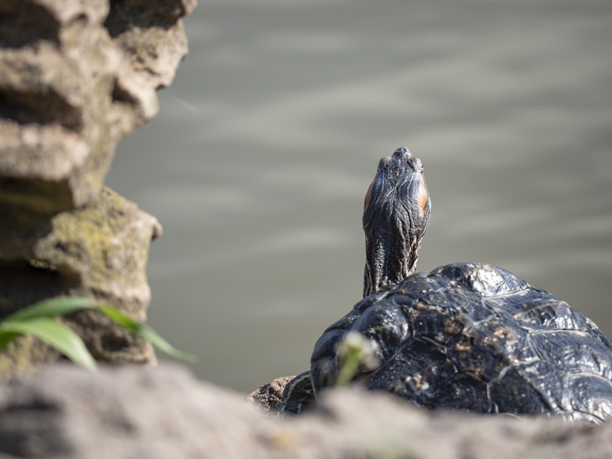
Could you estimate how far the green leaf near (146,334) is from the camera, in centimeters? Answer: 39.2
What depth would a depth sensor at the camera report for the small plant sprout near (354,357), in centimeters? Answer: 34.4
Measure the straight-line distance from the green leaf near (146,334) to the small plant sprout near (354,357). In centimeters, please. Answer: 9.8
